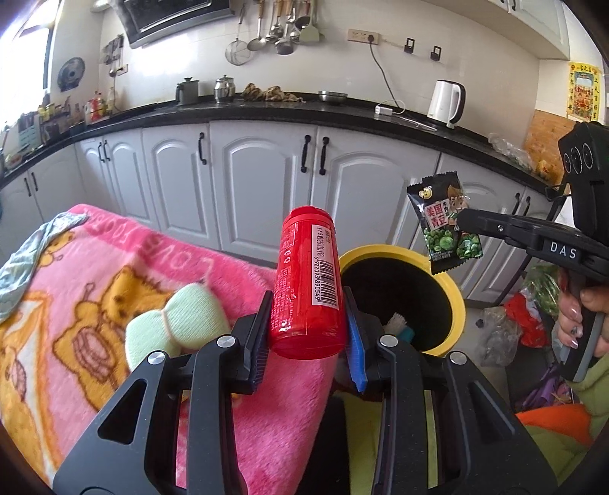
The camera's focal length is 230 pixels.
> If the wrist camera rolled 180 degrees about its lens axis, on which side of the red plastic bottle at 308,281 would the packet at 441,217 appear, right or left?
left
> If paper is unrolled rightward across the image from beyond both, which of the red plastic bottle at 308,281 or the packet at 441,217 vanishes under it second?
the packet
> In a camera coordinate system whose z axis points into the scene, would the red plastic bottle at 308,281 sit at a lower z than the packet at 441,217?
yes
